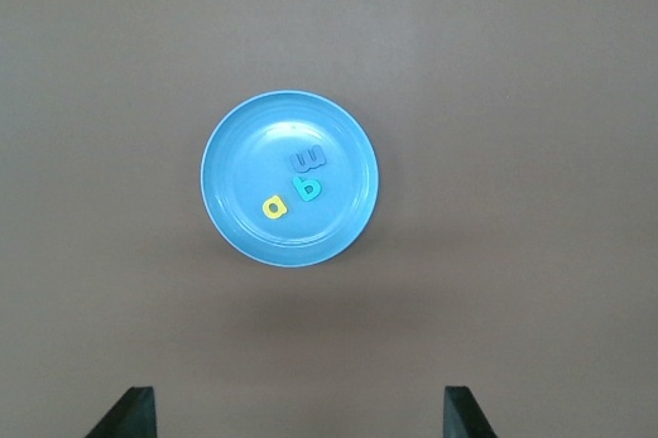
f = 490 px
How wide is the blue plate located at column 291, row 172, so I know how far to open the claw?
7.8 inches
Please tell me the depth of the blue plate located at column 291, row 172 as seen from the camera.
22.1 inches
